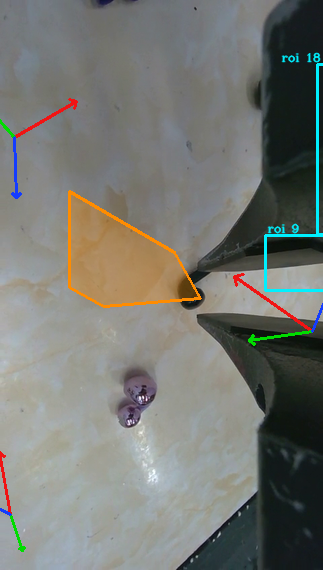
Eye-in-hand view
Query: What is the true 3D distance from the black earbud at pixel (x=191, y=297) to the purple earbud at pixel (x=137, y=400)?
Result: 6.5 centimeters
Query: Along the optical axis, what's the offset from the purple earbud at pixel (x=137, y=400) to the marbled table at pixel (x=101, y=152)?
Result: -2.1 centimeters
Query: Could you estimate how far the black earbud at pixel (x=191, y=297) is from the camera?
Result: 17.1 centimeters
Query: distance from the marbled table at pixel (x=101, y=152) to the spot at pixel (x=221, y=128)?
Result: 7.8 centimeters
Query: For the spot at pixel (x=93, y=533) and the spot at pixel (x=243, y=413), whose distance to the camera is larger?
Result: the spot at pixel (x=243, y=413)
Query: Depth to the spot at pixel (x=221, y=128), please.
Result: 17.0 centimeters
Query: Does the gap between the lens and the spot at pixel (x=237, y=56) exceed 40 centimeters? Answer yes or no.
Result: no
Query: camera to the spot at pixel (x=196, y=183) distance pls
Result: 16.8 centimeters
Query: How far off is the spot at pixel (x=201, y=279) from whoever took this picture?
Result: 18.4 centimeters
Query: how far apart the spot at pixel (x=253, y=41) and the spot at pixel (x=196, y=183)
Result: 9.3 centimeters
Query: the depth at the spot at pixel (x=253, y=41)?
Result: 17.0 centimeters
